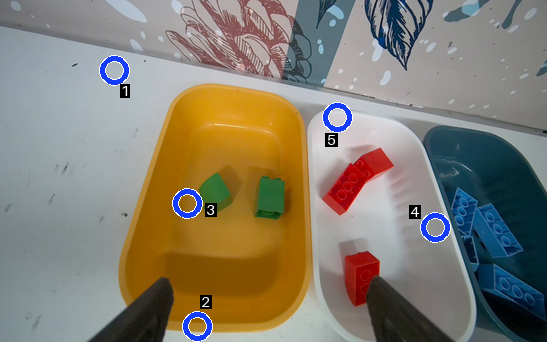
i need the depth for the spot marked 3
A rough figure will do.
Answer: 25 centimeters
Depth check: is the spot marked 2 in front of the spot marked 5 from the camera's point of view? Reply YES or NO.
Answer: YES
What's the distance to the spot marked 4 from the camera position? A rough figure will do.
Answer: 24 centimeters
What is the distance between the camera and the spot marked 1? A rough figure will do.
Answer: 32 centimeters
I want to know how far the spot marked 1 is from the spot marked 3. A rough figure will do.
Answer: 25 centimeters
